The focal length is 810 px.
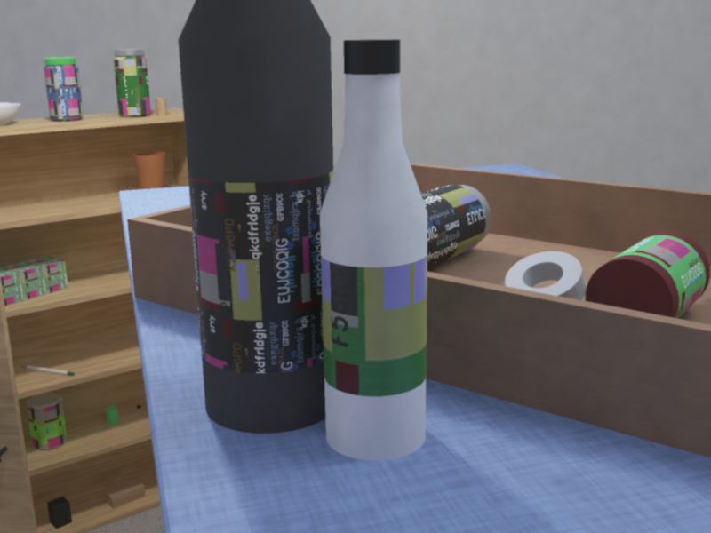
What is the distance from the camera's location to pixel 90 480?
78.85 inches

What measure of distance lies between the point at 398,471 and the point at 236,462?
0.093 m

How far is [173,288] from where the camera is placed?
0.717 meters

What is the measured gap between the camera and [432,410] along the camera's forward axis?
0.521 meters

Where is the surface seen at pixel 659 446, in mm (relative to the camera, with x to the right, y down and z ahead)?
(177, 105, 473)

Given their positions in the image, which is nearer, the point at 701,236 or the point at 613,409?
the point at 613,409

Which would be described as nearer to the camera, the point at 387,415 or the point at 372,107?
the point at 372,107

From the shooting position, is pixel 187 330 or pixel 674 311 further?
pixel 187 330

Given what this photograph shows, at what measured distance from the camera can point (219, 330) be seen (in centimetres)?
48.5

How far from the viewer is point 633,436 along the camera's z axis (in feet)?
1.590

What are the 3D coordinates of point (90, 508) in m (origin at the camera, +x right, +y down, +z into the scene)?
(-0.626, 0.571, 1.910)

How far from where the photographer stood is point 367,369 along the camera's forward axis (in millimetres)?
447

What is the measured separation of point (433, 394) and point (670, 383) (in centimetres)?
15.3

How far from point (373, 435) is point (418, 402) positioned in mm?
32

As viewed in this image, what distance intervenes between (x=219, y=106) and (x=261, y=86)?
0.085ft

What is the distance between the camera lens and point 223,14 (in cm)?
43.5

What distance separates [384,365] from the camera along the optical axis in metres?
0.446
